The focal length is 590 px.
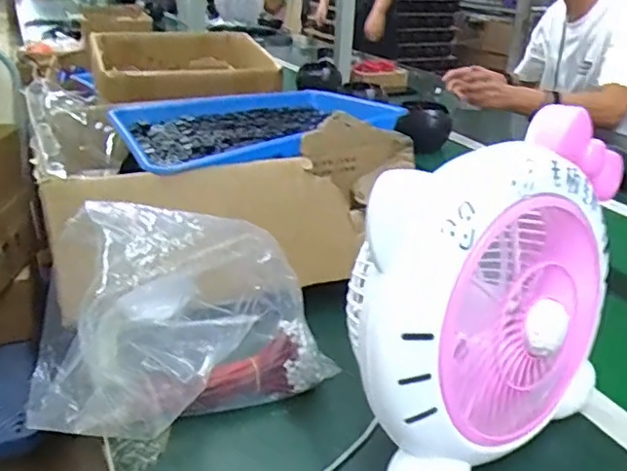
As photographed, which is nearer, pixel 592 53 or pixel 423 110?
pixel 423 110

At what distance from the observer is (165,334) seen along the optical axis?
46.4 cm

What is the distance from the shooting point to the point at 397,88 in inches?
63.06

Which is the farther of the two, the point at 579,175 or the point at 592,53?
the point at 592,53

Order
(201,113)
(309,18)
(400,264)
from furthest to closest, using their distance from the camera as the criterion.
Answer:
(309,18)
(201,113)
(400,264)

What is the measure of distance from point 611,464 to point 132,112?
63.6 cm

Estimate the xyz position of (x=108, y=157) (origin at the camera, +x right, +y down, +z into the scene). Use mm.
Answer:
(-261, -100, 756)

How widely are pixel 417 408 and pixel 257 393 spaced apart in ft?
0.624

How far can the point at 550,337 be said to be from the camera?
417mm

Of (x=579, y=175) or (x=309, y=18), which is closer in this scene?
(x=579, y=175)

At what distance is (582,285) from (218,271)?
279 millimetres

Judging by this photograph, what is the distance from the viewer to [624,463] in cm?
47.5

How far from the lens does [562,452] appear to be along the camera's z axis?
1.577 ft

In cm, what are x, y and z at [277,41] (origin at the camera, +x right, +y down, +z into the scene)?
(-13.3, -72.7, 222.6)

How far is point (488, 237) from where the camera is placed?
1.267ft

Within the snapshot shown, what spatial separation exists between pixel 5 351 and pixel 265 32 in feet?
5.190

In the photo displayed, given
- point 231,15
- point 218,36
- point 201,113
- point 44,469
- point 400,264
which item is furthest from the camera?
point 231,15

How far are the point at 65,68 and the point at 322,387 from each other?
0.952 meters

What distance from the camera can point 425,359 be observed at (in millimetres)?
379

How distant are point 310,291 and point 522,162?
1.006ft

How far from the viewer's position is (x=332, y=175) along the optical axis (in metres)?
0.657

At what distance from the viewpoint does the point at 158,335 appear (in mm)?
473

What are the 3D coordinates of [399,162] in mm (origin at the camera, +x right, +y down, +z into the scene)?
(99, -84, 683)
